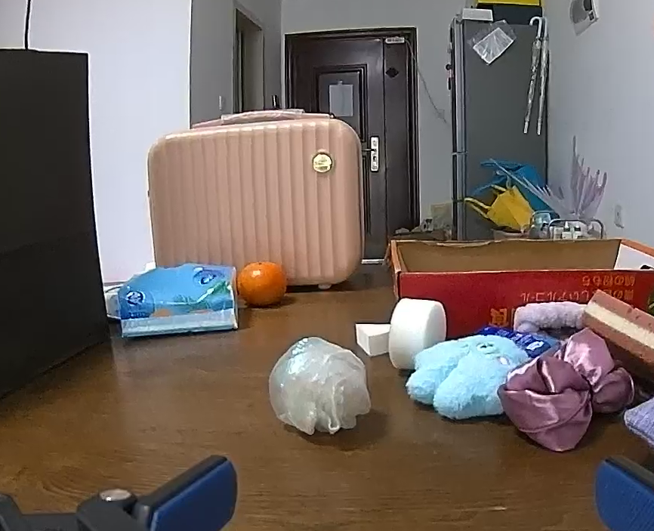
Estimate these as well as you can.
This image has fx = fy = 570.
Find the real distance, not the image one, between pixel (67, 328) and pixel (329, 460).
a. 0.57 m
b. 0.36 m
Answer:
b
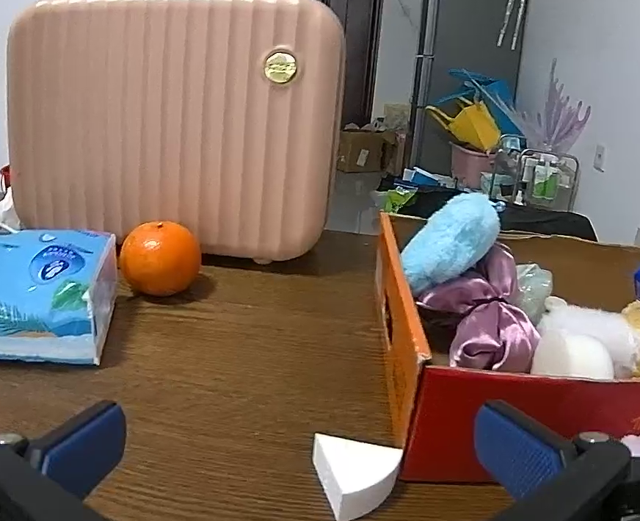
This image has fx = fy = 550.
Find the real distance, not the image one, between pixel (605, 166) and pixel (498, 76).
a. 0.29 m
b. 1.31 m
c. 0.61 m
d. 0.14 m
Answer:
b
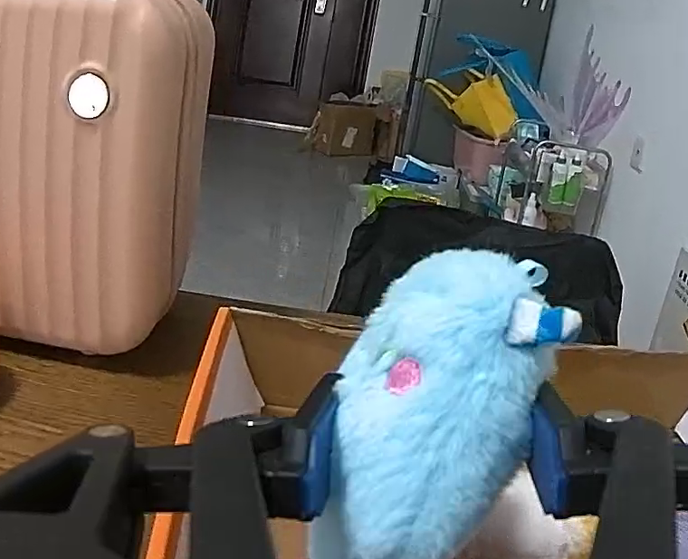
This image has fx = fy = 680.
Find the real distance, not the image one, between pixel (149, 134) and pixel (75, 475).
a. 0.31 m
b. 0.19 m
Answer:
a
